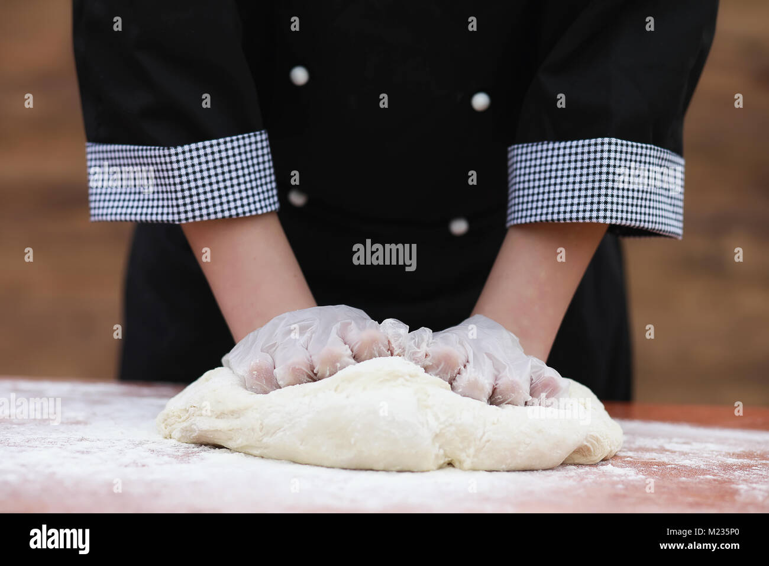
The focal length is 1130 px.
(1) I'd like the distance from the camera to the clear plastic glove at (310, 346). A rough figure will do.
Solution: About 35in.
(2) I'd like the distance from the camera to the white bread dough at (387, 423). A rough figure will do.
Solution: About 32in.
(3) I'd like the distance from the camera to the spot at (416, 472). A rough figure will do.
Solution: About 33in.
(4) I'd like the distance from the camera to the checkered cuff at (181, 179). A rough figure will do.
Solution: About 37in.
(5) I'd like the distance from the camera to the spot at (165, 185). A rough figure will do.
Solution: About 37in.
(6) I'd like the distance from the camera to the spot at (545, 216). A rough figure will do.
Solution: About 37in.
